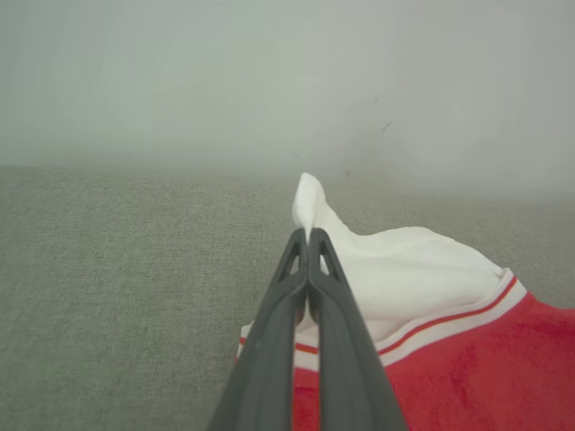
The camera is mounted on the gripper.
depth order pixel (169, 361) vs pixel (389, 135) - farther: pixel (389, 135)
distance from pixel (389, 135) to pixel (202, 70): 26 cm
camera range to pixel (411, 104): 37 cm
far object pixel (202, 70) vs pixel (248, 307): pixel (202, 70)
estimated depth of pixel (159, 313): 16 cm
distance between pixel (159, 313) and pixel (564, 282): 31 cm
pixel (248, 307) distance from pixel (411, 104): 34 cm
